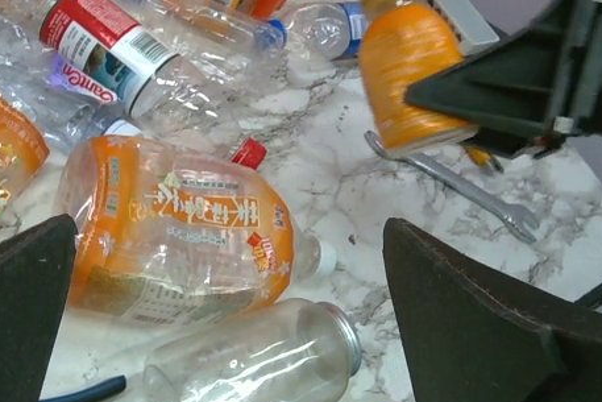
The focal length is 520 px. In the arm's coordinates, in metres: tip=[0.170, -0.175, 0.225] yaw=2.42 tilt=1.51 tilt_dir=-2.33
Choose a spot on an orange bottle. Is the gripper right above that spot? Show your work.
Orange bottle: at (410, 45)
Spot straight below the gripper: (95, 383)
Error right in the image ≈ 0.137 m
Error up in the image ≈ 0.182 m
Image right, in the arm's axes = (cos(yaw), sin(yaw)) = (cos(2.42), sin(2.42)) = (-0.751, 0.661)
Image up, in the arm's axes = (-sin(yaw), cos(yaw)) = (-0.661, -0.751)
Move = error right × image right + error up × image up = 0.137 × (-0.751, 0.661) + 0.182 × (-0.661, -0.751) = (-0.223, -0.046) m
Goal = tip + move = (0.170, -0.175) + (-0.223, -0.046) = (-0.053, -0.221) m
Length of the move = √((-0.223)² + (-0.046)²) = 0.228 m
Lined up (within 0.02 m)? 0.228 ≥ 0.02, so no
